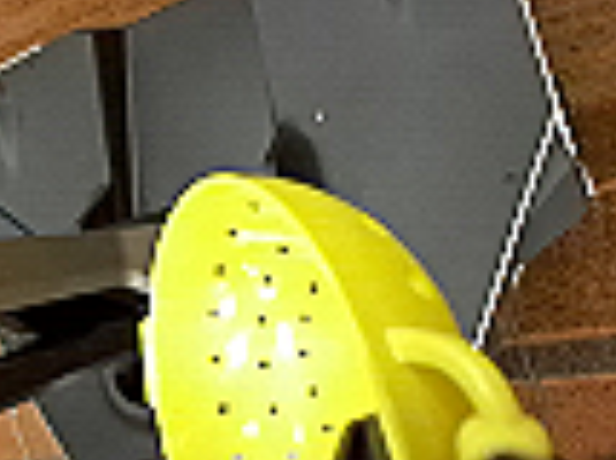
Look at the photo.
9 inches — is the point at 549,83 closer than that to the camera?

No.

What's the depth of the handle at 463,376 in this frame? Use a full sentence.

The handle at 463,376 sits 4.0 inches from the camera.

How long would a straight line from the point at 595,140 to the handle at 463,376 be? Use a full sentence.

Measured point to point, the point at 595,140 and the handle at 463,376 are 23.7 inches apart.

how far away is the point at 486,25 from the point at 549,83
Use a full sentence.

Measured point to point, the point at 549,83 and the point at 486,25 are 2.7 inches apart.

What depth does the camera see the point at 405,388 at? Use a full sentence.

The z-distance from the camera to the point at 405,388 is 4.4 inches.

the depth at the point at 256,112? Use a full sentence.

The z-distance from the camera to the point at 256,112 is 20.4 inches.

What's the depth of the point at 555,347 in this frame? Use a full sentence.

The point at 555,347 is at a depth of 25.7 inches.

Quick one: depth of the point at 261,347? Use a full sentence.

From the lens, the point at 261,347 is about 7.6 inches away.

